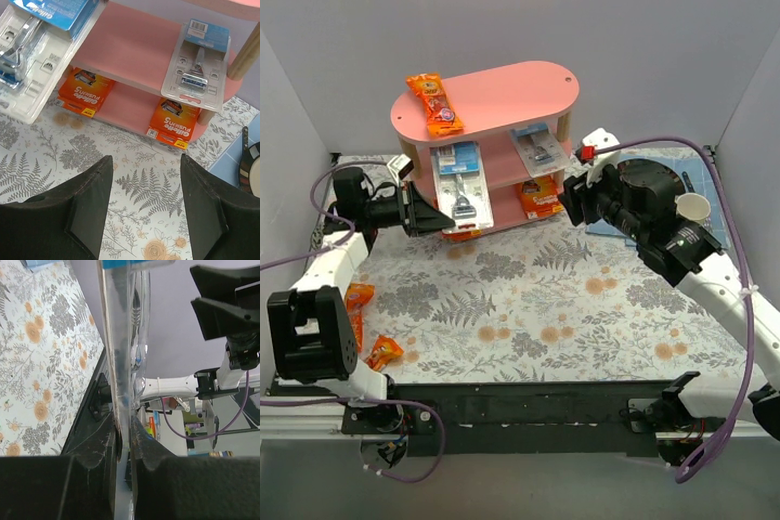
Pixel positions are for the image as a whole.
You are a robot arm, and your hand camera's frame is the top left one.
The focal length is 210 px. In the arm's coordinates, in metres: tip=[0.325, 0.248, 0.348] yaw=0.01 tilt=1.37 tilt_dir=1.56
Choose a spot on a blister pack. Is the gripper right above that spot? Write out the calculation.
Blister pack: pixel (197, 68)
Spot straight below the gripper: (130, 218)
Offset right in the picture ≈ 0.099 m
Offset up in the picture ≈ 0.220 m
Picture right, in the arm's axes = (cos(yaw), sin(yaw)) = (cos(0.01), sin(0.01)) = (1.000, 0.010)
Picture up, in the arm's axes = (-sin(yaw), cos(yaw)) = (-0.010, 1.000)
Move = offset right · picture right + offset up · picture up = 0.099 · (1.000, 0.010) + 0.220 · (-0.010, 1.000) = (0.097, 0.221) m
Goal = tip + move = (0.325, 0.248) + (0.097, 0.221) = (0.422, 0.469) m
Distance to move = √(0.097² + 0.221²) = 0.241 m
Lined up (within 0.02 m)? 0.241 ≥ 0.02, so no
